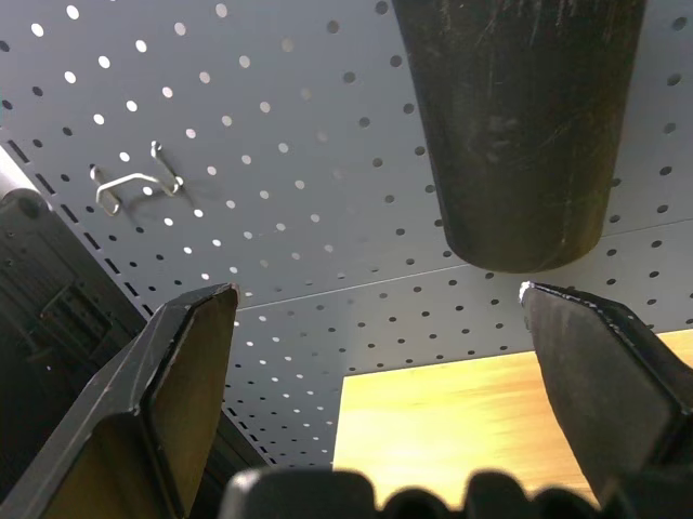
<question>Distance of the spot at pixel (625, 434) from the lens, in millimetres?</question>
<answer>approximately 69mm</answer>
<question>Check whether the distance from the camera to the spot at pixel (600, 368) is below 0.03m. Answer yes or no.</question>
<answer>no</answer>
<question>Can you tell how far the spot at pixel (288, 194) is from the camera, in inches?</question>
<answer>approximately 10.1in</answer>
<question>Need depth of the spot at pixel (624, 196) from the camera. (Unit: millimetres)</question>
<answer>approximately 237mm</answer>
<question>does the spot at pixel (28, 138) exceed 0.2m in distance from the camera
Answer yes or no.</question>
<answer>yes</answer>
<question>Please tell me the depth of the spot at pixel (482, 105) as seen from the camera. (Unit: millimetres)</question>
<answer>approximately 134mm</answer>
